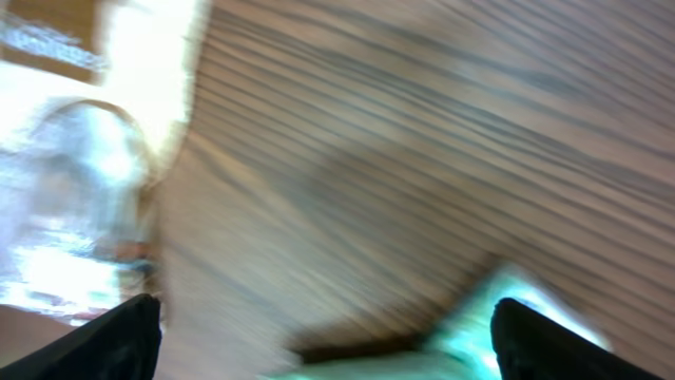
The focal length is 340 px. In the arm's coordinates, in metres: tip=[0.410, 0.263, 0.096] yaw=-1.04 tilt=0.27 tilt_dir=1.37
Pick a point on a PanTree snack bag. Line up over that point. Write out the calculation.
PanTree snack bag: at (99, 54)
Spot straight below the gripper: (371, 208)
Gap right in the picture ≈ -0.149 m
Gap up in the picture ≈ 0.082 m
Picture right, in the arm's axes = (cos(yaw), sin(yaw)) = (cos(-1.04), sin(-1.04)) = (0.506, -0.862)
Picture up, in the arm's axes = (-sin(yaw), cos(yaw)) = (0.862, 0.506)
Move = gap right · picture right + gap up · picture up = -0.149 · (0.506, -0.862) + 0.082 · (0.862, 0.506) = (-0.005, 0.170) m
New position = tip + move = (0.410, 0.263) + (-0.005, 0.170) = (0.405, 0.433) m
Length of the move = √((-0.005)² + 0.170²) = 0.170 m
Lined up already (within 0.02 m)? 0.170 ≥ 0.02, so no
